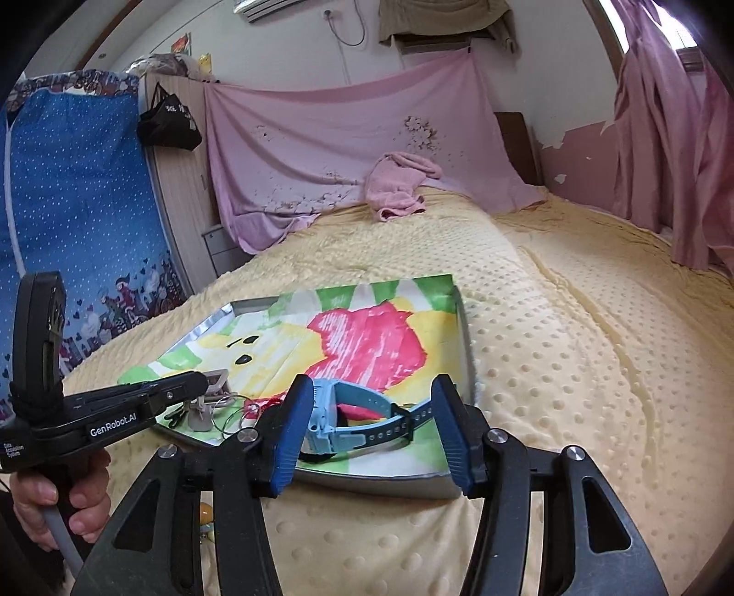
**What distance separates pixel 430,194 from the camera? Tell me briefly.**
Looks like 104.1 cm.

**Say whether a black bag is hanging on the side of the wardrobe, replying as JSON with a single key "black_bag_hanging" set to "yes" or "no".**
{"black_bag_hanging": "yes"}

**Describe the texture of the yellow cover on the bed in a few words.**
Raised, bumpy dots

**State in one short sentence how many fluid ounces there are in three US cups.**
Three US cups hold 24 US fluid ounces.

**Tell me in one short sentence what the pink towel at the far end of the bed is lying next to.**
The pink towel is next to the large pink sheet hung along the wall.

